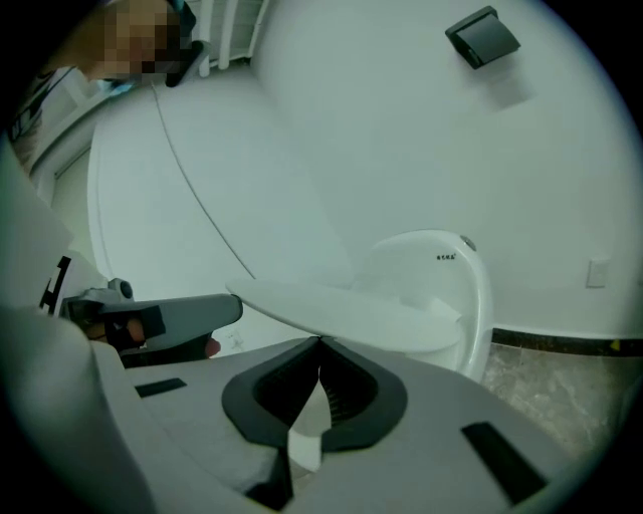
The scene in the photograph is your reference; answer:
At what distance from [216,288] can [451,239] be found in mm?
994

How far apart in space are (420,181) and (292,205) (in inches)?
29.00

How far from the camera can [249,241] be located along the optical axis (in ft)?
2.699

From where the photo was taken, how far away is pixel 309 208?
3.292 feet

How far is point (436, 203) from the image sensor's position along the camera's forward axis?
0.481 metres

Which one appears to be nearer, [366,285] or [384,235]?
[366,285]

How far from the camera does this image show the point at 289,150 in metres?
0.962

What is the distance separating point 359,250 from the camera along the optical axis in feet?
3.303

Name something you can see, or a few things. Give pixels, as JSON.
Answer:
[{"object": "lid", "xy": [352, 310]}]

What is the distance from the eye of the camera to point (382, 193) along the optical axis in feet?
2.179

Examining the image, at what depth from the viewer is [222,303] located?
4.37 inches

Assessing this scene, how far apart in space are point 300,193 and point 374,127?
1.987 ft

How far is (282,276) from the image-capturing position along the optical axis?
0.898 m

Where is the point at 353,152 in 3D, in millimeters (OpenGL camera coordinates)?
(158, 533, -667)

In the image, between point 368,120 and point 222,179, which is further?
point 222,179

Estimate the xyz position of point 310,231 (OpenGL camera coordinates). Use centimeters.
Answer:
(-7.3, 17.3, -99.8)

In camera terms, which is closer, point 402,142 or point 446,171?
point 446,171

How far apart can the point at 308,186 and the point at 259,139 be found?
1.652ft
